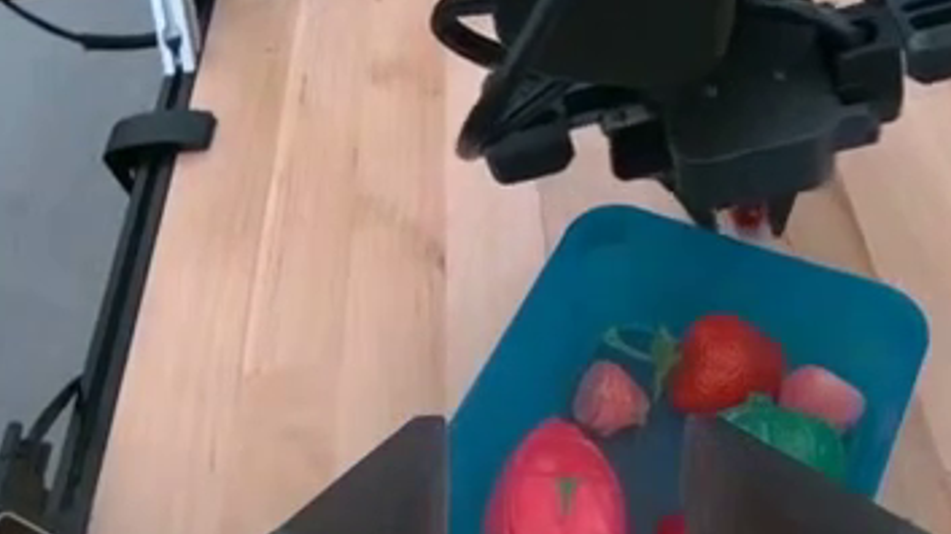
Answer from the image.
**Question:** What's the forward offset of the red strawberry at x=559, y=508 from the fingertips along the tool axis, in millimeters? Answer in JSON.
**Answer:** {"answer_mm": 145}

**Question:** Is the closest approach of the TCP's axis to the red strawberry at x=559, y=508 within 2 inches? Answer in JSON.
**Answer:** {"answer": false}

